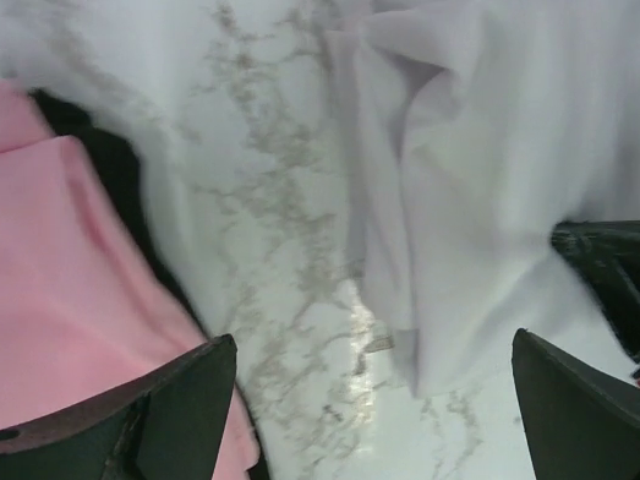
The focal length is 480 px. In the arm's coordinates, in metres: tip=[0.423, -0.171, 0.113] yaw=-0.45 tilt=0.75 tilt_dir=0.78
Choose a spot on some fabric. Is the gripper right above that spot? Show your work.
Fabric: pixel (110, 332)
Where the gripper would land: (317, 288)
Error right in the image ≈ -0.094 m
Error up in the image ≈ -0.011 m
Image right, in the arm's axes = (cos(yaw), sin(yaw)) = (cos(-0.45), sin(-0.45)) = (0.900, -0.435)
Image up, in the arm's axes = (-sin(yaw), cos(yaw)) = (0.435, 0.900)
Move = error right · image right + error up · image up = -0.094 · (0.900, -0.435) + (-0.011) · (0.435, 0.900) = (-0.089, 0.031) m
Target = tip + move = (0.423, -0.171) + (-0.089, 0.031) = (0.334, -0.140) m
Length of the move = √((-0.089)² + 0.031²) = 0.094 m
Lined up (within 0.02 m)? 0.094 ≥ 0.02, so no
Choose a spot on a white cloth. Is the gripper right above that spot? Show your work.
White cloth: pixel (508, 113)
Where the gripper would land: (317, 288)
Error right in the image ≈ 0.094 m
Error up in the image ≈ 0.086 m
Image right, in the arm's axes = (cos(yaw), sin(yaw)) = (cos(-0.45), sin(-0.45)) = (0.900, -0.435)
Image up, in the arm's axes = (-sin(yaw), cos(yaw)) = (0.435, 0.900)
Move = error right · image right + error up · image up = 0.094 · (0.900, -0.435) + 0.086 · (0.435, 0.900) = (0.122, 0.037) m
Target = tip + move = (0.423, -0.171) + (0.122, 0.037) = (0.545, -0.134) m
Length of the move = √(0.122² + 0.037²) = 0.127 m
Lined up (within 0.02 m)? 0.127 ≥ 0.02, so no
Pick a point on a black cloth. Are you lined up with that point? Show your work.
Black cloth: pixel (114, 158)
Where the gripper would land: (317, 288)
Error right in the image ≈ -0.086 m
Error up in the image ≈ 0.063 m
Image right, in the arm's axes = (cos(yaw), sin(yaw)) = (cos(-0.45), sin(-0.45)) = (0.900, -0.435)
Image up, in the arm's axes = (-sin(yaw), cos(yaw)) = (0.435, 0.900)
Move = error right · image right + error up · image up = -0.086 · (0.900, -0.435) + 0.063 · (0.435, 0.900) = (-0.050, 0.094) m
Target = tip + move = (0.423, -0.171) + (-0.050, 0.094) = (0.373, -0.077) m
Length of the move = √((-0.050)² + 0.094²) = 0.106 m
Lined up (within 0.02 m)? 0.106 ≥ 0.02, so no
